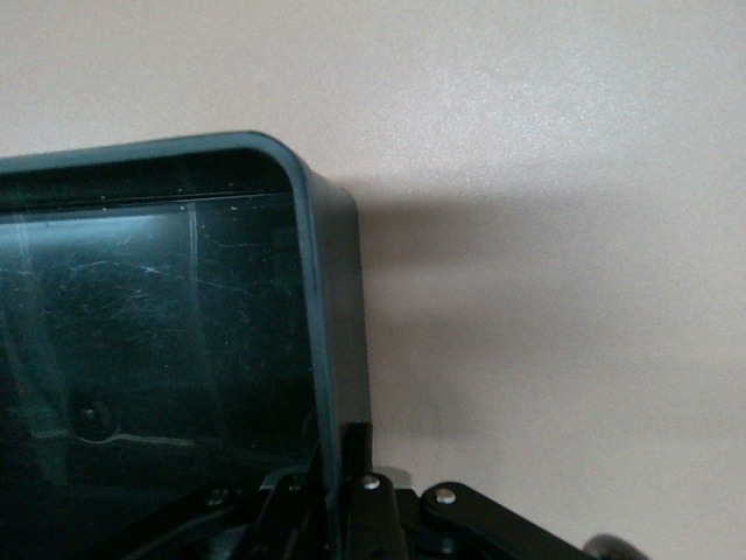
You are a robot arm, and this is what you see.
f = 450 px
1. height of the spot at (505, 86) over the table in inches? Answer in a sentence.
Measured up from the table, the spot at (505, 86) is at 0.0 inches.
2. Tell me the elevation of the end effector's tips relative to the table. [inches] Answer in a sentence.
The tool tip's height over the table is 1.9 inches.
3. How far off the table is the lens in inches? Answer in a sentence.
The camera is 7.5 inches above the table.
